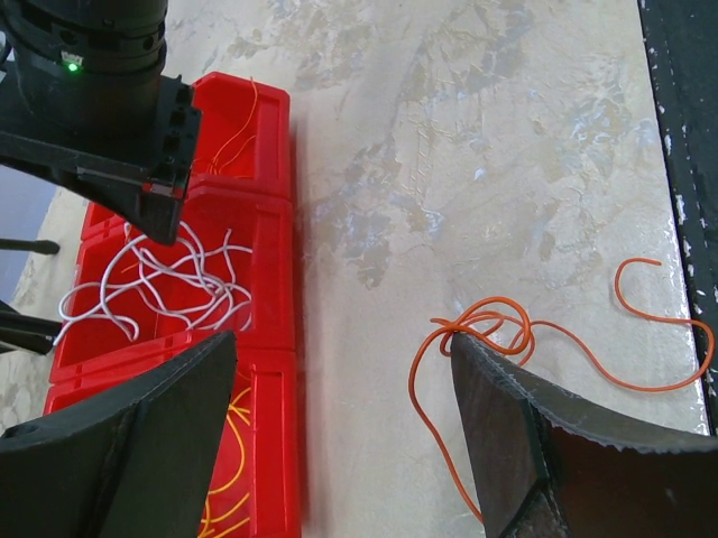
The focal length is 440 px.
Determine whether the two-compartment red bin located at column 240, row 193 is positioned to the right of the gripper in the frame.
no
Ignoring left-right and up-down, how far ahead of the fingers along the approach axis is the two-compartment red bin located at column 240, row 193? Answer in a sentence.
The forward offset of the two-compartment red bin located at column 240, row 193 from the gripper's fingertips along the tool axis is 18cm.
